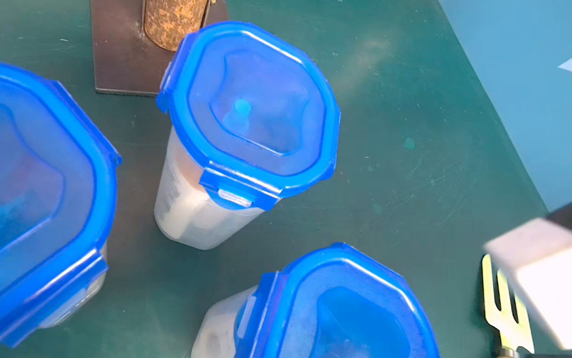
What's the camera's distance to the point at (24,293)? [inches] Maybe 3.1 in.
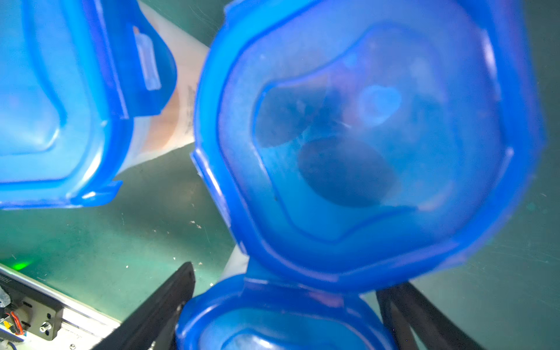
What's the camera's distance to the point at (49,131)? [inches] Maybe 2.4 in.
